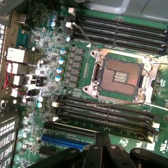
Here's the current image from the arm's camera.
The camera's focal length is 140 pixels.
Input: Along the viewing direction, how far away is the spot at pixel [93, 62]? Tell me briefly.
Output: 21.2 cm from the camera.
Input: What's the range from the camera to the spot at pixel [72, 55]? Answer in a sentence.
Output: It's roughly 21.5 cm from the lens.
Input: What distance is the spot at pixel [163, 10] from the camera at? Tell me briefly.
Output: Roughly 17.1 cm.
